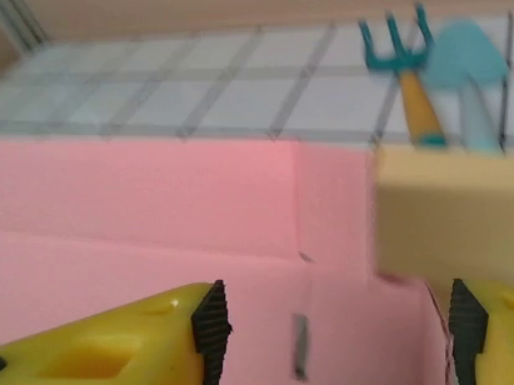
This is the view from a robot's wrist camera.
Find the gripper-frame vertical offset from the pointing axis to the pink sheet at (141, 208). 35 millimetres down
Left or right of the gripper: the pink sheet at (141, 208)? left
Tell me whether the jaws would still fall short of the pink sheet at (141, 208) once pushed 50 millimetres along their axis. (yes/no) yes
